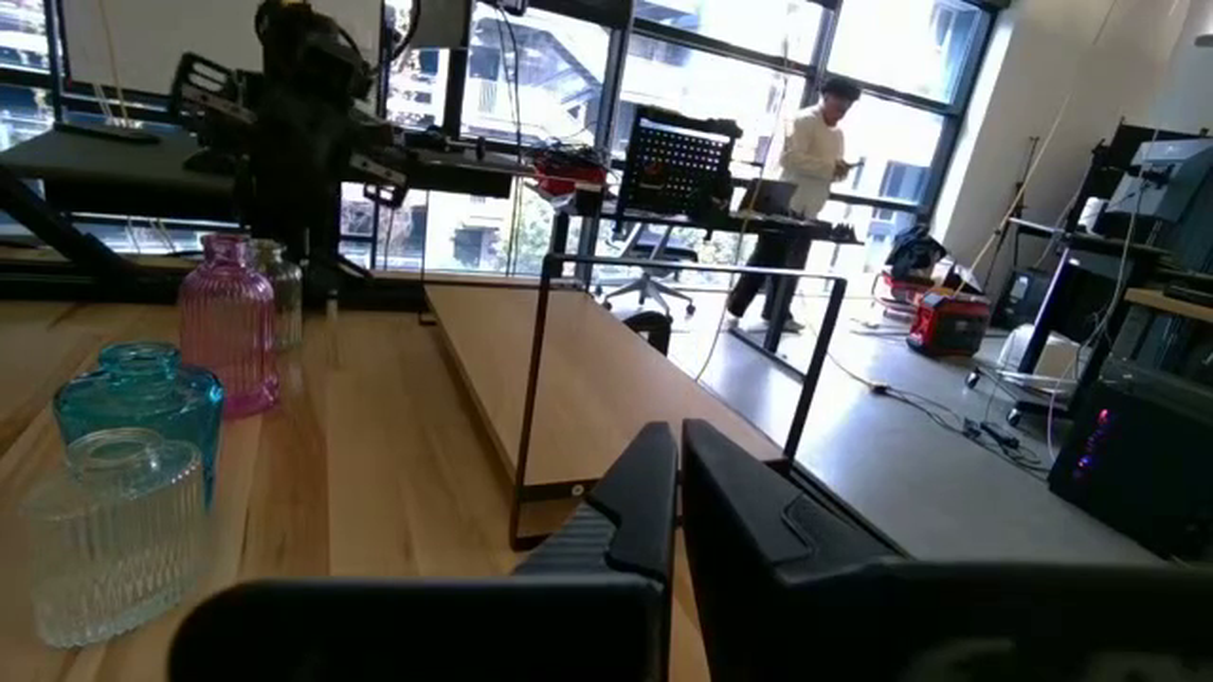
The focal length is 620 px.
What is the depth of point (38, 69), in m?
2.606
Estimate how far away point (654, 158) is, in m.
2.469
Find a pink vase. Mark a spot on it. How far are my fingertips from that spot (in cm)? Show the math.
Where the fingertips would meet: at (676, 446), depth: about 10.9 cm
Pink vase: at (224, 302), depth: about 41.0 cm
Forward = object depth - fingertip depth = 41.0 - 10.9 = 30.1 cm
Right of the fingertips: about -27.5 cm
Down from the fingertips: about -4.5 cm
Total distance = sqrt(forward^2 + right^2 + down^2) = sqrt(30.1^2 + (-27.5)^2 + (-4.5)^2) = 41.0 cm
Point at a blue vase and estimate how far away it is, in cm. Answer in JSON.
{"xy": [144, 391], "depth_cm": 30.8}
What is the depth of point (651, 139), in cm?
243.0
